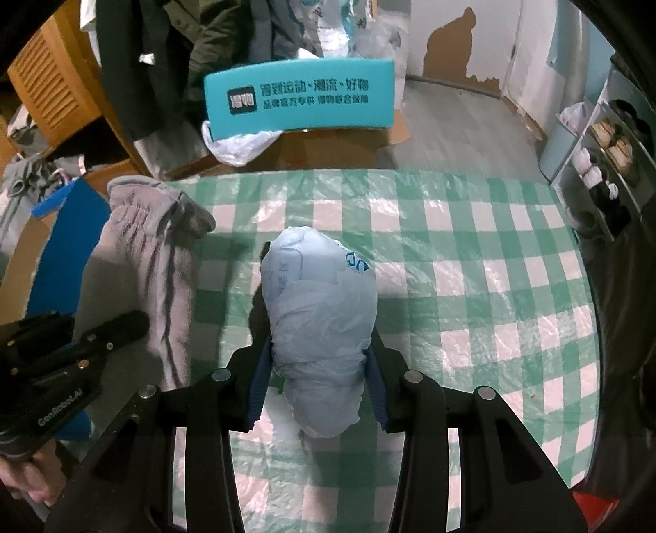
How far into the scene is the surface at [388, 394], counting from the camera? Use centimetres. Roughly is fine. 7
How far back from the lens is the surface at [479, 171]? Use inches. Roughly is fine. 30
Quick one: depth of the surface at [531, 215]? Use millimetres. 228
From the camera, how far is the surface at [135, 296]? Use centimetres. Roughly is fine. 13
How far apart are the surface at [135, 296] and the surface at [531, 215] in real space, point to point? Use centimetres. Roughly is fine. 41
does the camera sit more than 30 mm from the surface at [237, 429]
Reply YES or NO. YES
